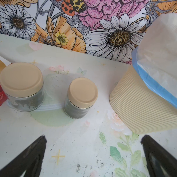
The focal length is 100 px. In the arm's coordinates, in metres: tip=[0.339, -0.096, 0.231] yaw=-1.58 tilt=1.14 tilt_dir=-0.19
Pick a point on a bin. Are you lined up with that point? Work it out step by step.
Bin: at (141, 104)
Going straight down, the gripper lands at: (65, 156)
Offset right in the picture ≈ 0.177 m
Offset up in the picture ≈ 0.114 m
Picture right, in the arm's axes = (cos(yaw), sin(yaw)) = (cos(-1.58), sin(-1.58)) = (-0.009, -1.000)
Picture up, in the arm's axes = (-sin(yaw), cos(yaw)) = (1.000, -0.009)
Move = offset right × picture right + offset up × picture up = 0.177 × (-0.009, -1.000) + 0.114 × (1.000, -0.009) = (0.112, -0.178) m
Target = tip + move = (0.339, -0.096) + (0.112, -0.178) = (0.451, -0.274) m
Distance to move = √(0.112² + (-0.178)²) = 0.210 m
Lined up (within 0.02 m)? 0.210 ≥ 0.02, so no
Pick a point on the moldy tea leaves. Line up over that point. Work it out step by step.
Moldy tea leaves: at (26, 104)
Going straight down, the gripper lands at: (65, 156)
Offset right in the picture ≈ -0.120 m
Offset up in the picture ≈ 0.097 m
Picture right, in the arm's axes = (cos(yaw), sin(yaw)) = (cos(-1.58), sin(-1.58)) = (-0.009, -1.000)
Picture up, in the arm's axes = (-sin(yaw), cos(yaw)) = (1.000, -0.009)
Move = offset right × picture right + offset up × picture up = -0.120 × (-0.009, -1.000) + 0.097 × (1.000, -0.009) = (0.098, 0.119) m
Target = tip + move = (0.339, -0.096) + (0.098, 0.119) = (0.437, 0.023) m
Distance to move = √(0.098² + 0.119²) = 0.154 m
Lined up to begin with (within 0.02 m)? 0.154 ≥ 0.02, so no
